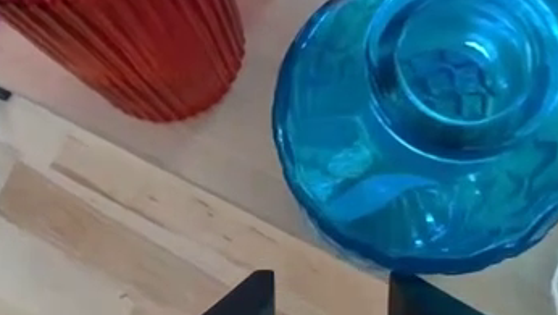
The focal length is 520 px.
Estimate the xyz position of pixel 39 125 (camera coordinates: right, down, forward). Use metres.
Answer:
(-0.161, -0.021, 0.357)

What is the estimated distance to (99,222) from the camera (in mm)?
339

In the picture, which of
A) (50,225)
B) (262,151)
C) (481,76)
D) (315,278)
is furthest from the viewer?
(50,225)

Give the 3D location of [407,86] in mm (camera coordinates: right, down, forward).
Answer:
(23, -13, 95)

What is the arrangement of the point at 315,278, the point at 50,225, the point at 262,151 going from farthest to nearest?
1. the point at 50,225
2. the point at 315,278
3. the point at 262,151

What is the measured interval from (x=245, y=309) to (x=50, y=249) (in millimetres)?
295

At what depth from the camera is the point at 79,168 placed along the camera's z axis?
1.141ft

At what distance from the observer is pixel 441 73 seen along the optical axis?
0.095 meters

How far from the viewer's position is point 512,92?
9.4 centimetres

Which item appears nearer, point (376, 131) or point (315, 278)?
point (376, 131)

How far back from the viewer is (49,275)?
0.334m

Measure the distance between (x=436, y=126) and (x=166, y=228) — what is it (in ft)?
0.868

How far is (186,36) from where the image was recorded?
0.481 ft

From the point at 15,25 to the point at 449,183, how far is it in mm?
104

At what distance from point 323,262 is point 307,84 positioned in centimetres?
23.2

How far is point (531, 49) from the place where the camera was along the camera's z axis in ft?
0.309

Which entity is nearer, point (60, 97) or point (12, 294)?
point (60, 97)

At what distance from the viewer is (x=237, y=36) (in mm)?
184

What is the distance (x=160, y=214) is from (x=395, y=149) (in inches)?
10.25

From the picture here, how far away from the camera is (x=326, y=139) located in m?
0.103

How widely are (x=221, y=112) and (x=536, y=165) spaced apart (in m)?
0.119

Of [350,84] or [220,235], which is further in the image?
[220,235]

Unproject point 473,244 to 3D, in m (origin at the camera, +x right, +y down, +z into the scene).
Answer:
(0.038, 0.017, 0.100)
